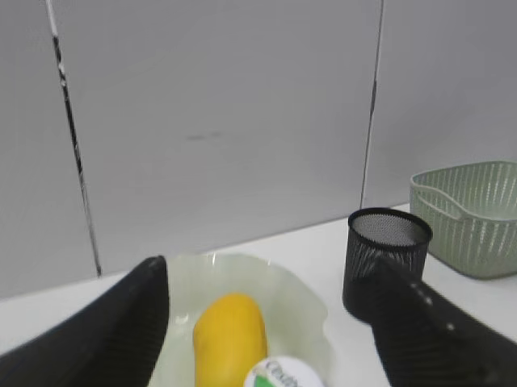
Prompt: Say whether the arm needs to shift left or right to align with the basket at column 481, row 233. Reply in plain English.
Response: Right, judging by the image.

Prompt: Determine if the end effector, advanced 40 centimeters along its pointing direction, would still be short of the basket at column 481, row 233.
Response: no

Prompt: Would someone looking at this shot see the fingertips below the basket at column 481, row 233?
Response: Yes.

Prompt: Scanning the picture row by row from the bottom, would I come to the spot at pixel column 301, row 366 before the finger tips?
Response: Yes.

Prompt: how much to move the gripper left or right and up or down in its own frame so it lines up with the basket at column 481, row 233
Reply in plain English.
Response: It's 24.3 centimeters to the right and 14.0 centimeters down in the gripper's frame.

